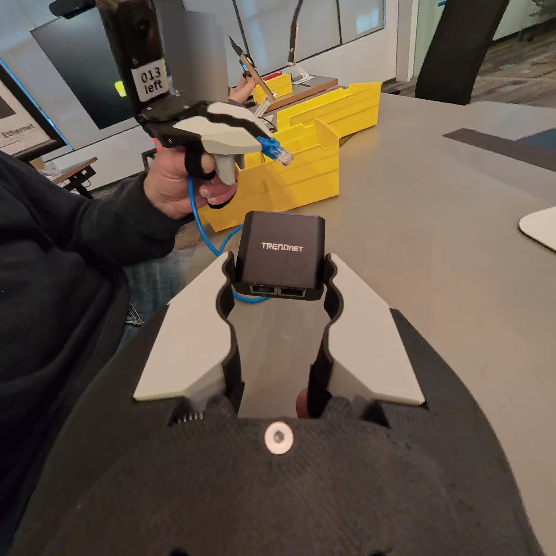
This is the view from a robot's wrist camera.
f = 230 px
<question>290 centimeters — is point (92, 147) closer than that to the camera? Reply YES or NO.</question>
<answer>NO.</answer>
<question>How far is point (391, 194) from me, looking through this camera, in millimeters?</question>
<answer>409 millimeters.</answer>
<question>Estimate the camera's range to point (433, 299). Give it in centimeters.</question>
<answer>24.4 centimeters.</answer>
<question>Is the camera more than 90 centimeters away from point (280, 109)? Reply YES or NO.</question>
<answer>YES.</answer>
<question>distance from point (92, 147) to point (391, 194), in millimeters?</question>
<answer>5572 millimeters.</answer>
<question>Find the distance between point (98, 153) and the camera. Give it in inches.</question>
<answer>166.0 inches.</answer>
